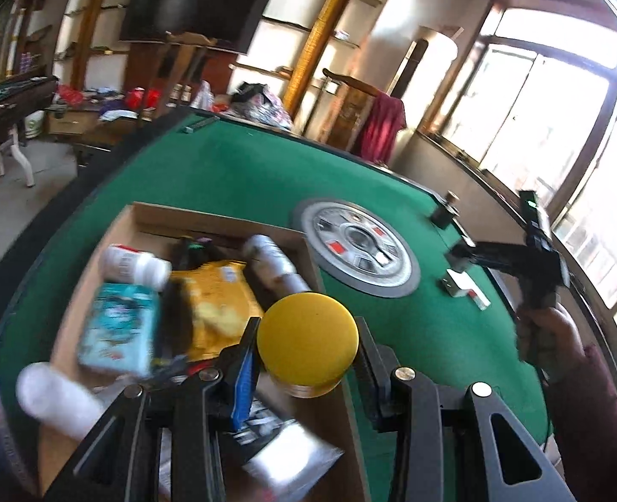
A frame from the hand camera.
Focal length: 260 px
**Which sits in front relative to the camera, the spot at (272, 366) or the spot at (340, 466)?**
Closer: the spot at (272, 366)

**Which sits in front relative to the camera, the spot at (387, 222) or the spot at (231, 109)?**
Closer: the spot at (387, 222)

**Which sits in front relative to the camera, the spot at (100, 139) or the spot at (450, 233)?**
Closer: the spot at (450, 233)

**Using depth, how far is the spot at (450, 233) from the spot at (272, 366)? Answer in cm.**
Somewhere around 69.4 cm.

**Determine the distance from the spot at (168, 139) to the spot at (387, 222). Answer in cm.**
Looks like 48.1 cm.

